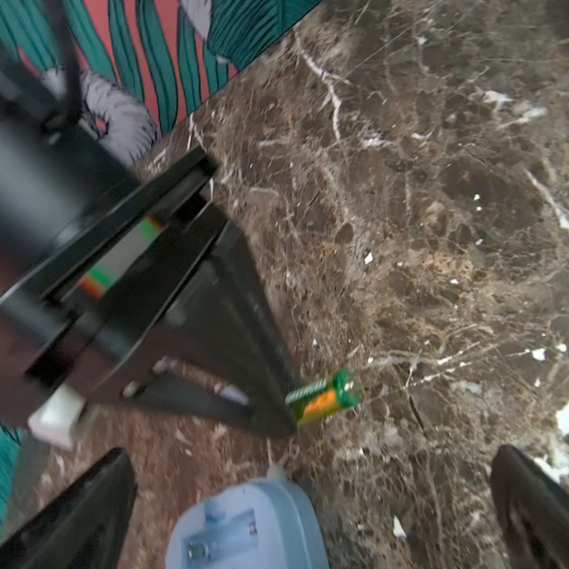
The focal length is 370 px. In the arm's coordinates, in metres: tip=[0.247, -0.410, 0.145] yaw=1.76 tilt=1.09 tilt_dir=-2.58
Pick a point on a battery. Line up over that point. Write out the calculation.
Battery: at (323, 396)
Spot straight below the gripper: (453, 469)
Error right in the picture ~ -0.019 m
Error up in the picture ~ 0.024 m
Picture right, in the arm's axes = (cos(yaw), sin(yaw)) = (cos(1.76), sin(1.76)) = (-0.188, 0.982)
Picture up, in the arm's axes = (-sin(yaw), cos(yaw)) = (-0.982, -0.188)
Move = error right * picture right + error up * picture up = -0.019 * (-0.188, 0.982) + 0.024 * (-0.982, -0.188) = (-0.020, -0.023) m
New position = tip + move = (0.247, -0.410) + (-0.020, -0.023) = (0.227, -0.433) m
Distance to move = sqrt((-0.020)**2 + (-0.023)**2) = 0.030 m
Lined up before the move (within 0.02 m)? 0.030 >= 0.02, so no
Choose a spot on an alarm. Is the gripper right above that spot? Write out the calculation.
Alarm: at (248, 535)
Spot straight below the gripper: (453, 469)
Error right in the picture ~ -0.104 m
Error up in the picture ~ -0.029 m
Picture right, in the arm's axes = (cos(yaw), sin(yaw)) = (cos(1.76), sin(1.76)) = (-0.188, 0.982)
Picture up, in the arm's axes = (-sin(yaw), cos(yaw)) = (-0.982, -0.188)
Move = error right * picture right + error up * picture up = -0.104 * (-0.188, 0.982) + (-0.029) * (-0.982, -0.188) = (0.048, -0.097) m
New position = tip + move = (0.247, -0.410) + (0.048, -0.097) = (0.295, -0.507) m
Distance to move = sqrt(0.048**2 + (-0.097)**2) = 0.108 m
Lined up (within 0.02 m)? 0.108 >= 0.02, so no
